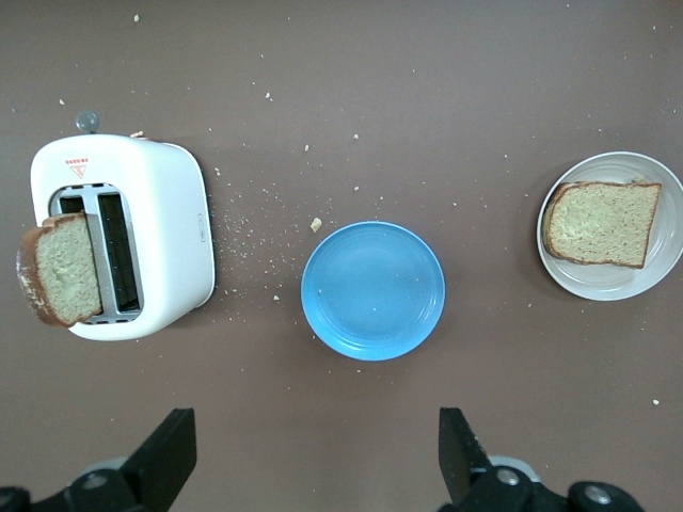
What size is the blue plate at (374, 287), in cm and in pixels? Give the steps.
Real size ≈ 19.8 cm
Edge pixels: (301, 290), (444, 290)
Size in the image = 444 − 301 = 143 px
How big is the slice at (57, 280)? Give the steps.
Real size ≈ 10.5 cm
Edge pixels: (47, 219), (66, 326)
Size in the image = √((66 − 47)² + (326 − 219)²) = 109 px
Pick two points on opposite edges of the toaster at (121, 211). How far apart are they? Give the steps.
Real size ≈ 21.4 cm
Edge pixels: (108, 134), (143, 335)
Size in the image = √((143 − 108)² + (335 − 134)²) = 204 px
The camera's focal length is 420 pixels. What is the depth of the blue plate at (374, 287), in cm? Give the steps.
Depth = focal length × real size / size in the image = 420 × 19.8 / 143 = 58.2 cm
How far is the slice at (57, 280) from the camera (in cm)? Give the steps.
Depth = focal length × real size / size in the image = 420 × 10.5 / 109 = 40.5 cm
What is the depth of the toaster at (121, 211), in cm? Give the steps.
Depth = focal length × real size / size in the image = 420 × 21.4 / 204 = 44.1 cm
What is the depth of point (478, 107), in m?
0.547
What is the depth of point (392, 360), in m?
0.612
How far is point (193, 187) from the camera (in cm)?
53.4
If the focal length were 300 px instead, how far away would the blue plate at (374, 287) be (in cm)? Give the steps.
Depth = focal length × real size / size in the image = 300 × 19.8 / 143 = 41.5 cm
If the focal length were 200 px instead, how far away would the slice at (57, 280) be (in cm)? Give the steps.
Depth = focal length × real size / size in the image = 200 × 10.5 / 109 = 19.3 cm
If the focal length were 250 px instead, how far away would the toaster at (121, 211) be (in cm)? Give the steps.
Depth = focal length × real size / size in the image = 250 × 21.4 / 204 = 26.2 cm
